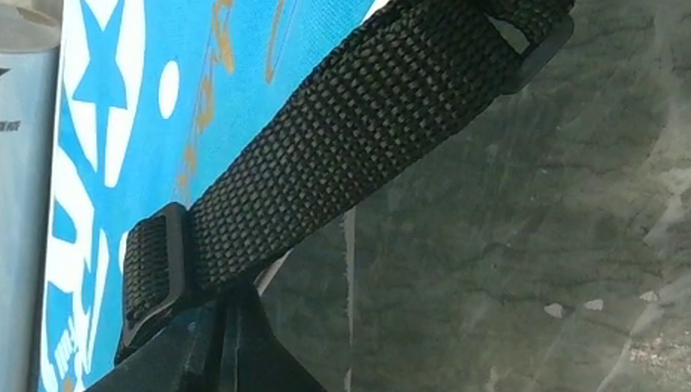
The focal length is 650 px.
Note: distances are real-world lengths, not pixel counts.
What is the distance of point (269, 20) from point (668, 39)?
89 mm

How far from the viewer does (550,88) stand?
0.568 ft

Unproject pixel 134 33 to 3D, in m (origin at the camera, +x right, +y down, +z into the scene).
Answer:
(-0.075, -0.058, 0.222)

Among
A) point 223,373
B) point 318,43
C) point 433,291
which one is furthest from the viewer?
point 433,291

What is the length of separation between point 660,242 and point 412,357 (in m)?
0.085

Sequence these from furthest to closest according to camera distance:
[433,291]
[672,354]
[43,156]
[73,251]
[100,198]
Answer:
[43,156]
[73,251]
[100,198]
[433,291]
[672,354]

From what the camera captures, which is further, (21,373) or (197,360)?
(21,373)

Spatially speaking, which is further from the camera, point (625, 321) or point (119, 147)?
point (119, 147)

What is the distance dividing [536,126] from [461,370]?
78 mm

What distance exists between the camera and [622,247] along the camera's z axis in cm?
16.9

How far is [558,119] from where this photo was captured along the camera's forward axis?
0.568 ft

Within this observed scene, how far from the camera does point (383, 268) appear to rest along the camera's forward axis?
217 mm

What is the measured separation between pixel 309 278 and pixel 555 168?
0.100 m

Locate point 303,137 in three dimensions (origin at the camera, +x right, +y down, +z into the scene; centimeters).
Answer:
(-0.7, -0.9, 9.9)

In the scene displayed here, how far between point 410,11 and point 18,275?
0.338 metres

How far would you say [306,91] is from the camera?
9.8 centimetres

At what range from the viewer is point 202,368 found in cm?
8.9

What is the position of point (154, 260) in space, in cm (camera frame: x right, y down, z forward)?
(-3.4, 1.1, 11.0)

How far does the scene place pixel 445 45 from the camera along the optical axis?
9.3 cm

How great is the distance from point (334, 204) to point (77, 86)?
0.217 meters

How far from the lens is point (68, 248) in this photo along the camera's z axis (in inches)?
11.51

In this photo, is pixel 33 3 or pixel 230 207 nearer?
pixel 230 207

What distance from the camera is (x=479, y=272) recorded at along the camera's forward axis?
0.195 m
